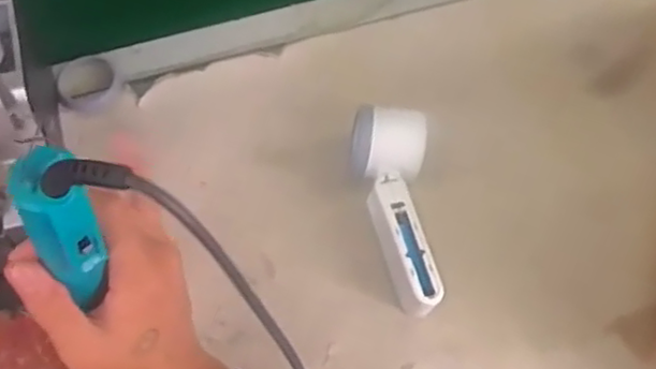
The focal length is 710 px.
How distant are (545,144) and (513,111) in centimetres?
3.8

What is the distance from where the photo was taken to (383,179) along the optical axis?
0.541m

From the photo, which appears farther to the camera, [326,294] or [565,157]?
[565,157]

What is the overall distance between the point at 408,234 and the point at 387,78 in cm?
15.6

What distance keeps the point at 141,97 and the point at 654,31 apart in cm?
45.5

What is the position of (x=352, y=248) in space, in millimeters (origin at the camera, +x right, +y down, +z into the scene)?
(17, 49, 557)

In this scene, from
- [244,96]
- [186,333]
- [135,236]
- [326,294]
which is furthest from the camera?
[244,96]

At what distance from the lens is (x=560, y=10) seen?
0.676 meters

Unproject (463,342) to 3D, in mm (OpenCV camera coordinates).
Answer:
(94, 113, 527)

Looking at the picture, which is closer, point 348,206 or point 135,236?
point 135,236

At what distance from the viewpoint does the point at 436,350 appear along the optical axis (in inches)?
20.60

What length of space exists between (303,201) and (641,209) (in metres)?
0.264

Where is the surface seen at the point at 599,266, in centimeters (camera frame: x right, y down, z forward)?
(20.0, 6.1, 56.8)

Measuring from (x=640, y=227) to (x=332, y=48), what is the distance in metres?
0.282

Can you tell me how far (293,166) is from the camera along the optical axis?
58.7 centimetres

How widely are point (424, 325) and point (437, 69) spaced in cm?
22.3

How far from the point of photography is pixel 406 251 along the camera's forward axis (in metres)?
0.517

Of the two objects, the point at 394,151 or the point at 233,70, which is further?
the point at 233,70

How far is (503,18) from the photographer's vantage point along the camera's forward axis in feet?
2.180

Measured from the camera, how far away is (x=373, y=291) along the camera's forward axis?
54.4 cm

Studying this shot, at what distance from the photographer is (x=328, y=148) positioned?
0.592 metres

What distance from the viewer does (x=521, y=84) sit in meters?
0.634

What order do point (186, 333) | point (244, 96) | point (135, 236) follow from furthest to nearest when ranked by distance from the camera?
1. point (244, 96)
2. point (186, 333)
3. point (135, 236)
